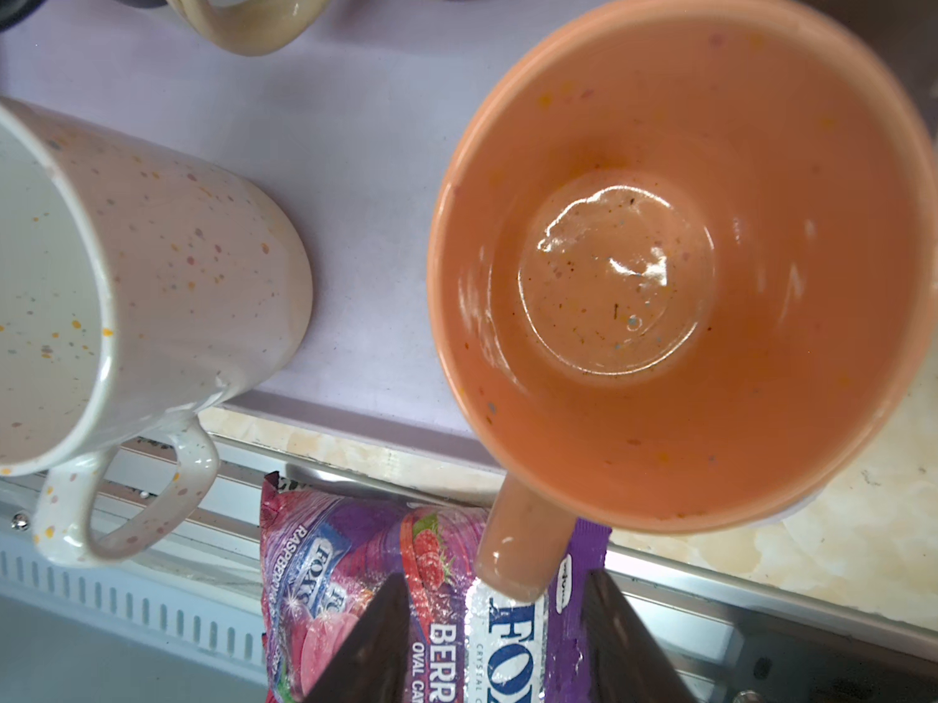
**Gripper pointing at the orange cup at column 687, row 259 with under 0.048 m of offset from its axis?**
No

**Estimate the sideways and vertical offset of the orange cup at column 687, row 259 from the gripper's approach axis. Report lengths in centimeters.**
Right by 6.7 cm; up by 5.1 cm

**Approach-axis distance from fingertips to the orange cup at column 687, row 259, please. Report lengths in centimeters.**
7.9 cm

